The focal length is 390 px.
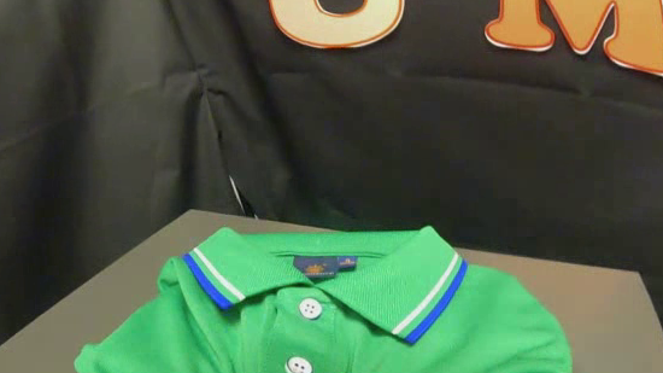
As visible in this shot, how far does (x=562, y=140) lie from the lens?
689 millimetres

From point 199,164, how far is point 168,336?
921 millimetres

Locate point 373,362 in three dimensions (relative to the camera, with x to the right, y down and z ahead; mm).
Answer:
(19, 84, 150)

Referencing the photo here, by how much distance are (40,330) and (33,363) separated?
0.119 feet

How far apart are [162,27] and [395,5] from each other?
0.570 m

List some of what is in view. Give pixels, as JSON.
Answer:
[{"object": "green polo shirt", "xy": [346, 360]}]

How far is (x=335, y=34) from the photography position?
2.686ft

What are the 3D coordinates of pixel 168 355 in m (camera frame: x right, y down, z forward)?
(-0.071, 0.083, 0.147)

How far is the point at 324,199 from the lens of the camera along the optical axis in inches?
41.46

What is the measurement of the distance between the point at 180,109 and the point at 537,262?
91.5cm

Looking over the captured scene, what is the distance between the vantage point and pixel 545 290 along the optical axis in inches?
9.47

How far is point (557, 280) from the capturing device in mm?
250

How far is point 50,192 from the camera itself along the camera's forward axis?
677 mm

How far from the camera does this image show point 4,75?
0.555 meters

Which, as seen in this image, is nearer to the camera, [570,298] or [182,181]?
[570,298]

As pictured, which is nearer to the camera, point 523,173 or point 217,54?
point 523,173

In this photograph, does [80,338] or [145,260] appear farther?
[145,260]

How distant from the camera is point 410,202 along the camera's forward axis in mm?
926
